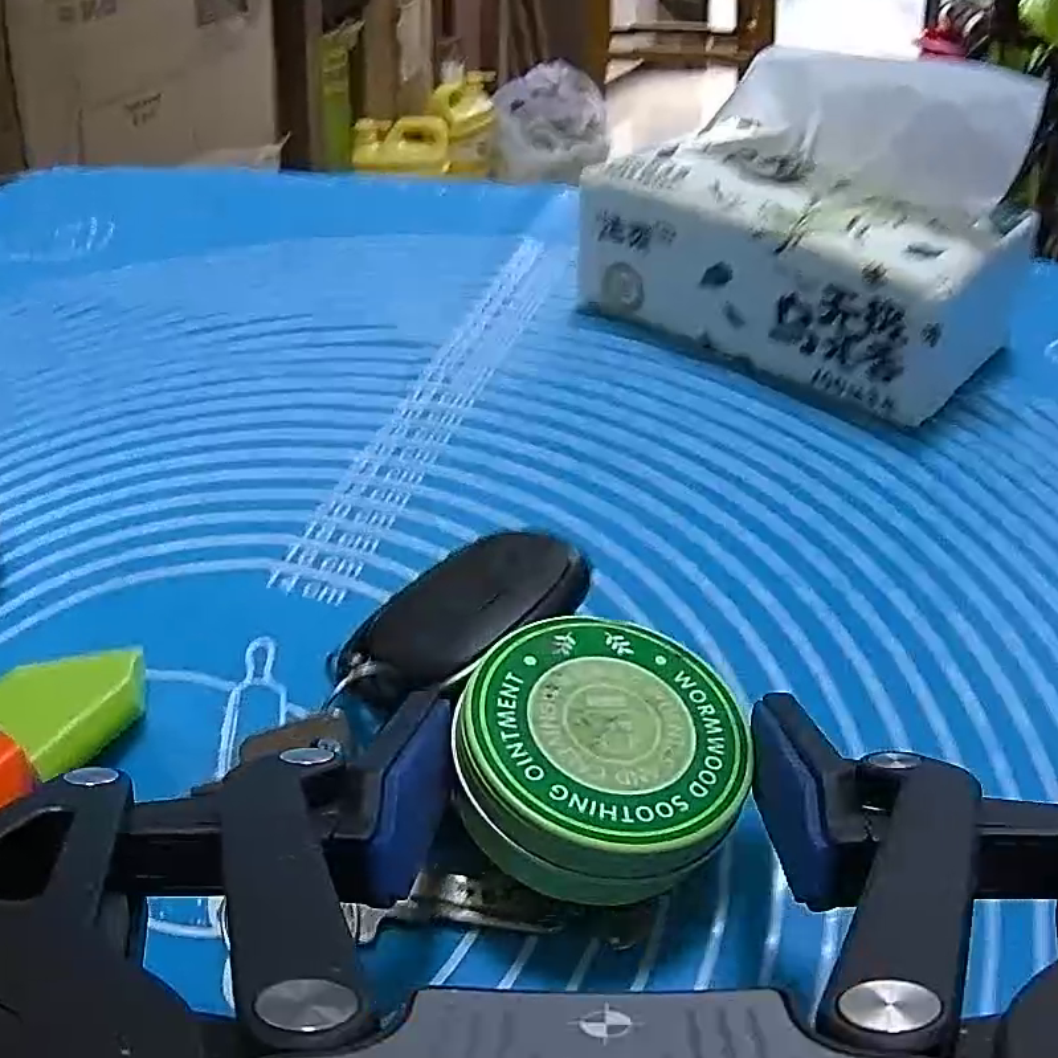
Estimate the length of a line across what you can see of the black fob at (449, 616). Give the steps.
Real size ≈ 5.7 cm
Edge pixels: (333, 682), (575, 547)
Size in the image = √((575 - 333)² + (682 - 547)²) = 277 px
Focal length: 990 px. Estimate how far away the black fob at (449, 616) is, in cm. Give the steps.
Distance = focal length × real size / size in the image = 990 × 5.7 / 277 = 20.4 cm
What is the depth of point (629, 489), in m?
0.258
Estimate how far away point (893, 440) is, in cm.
28.0
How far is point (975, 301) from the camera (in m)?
0.276
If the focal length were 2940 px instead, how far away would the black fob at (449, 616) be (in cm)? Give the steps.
Distance = focal length × real size / size in the image = 2940 × 5.7 / 277 = 60.5 cm
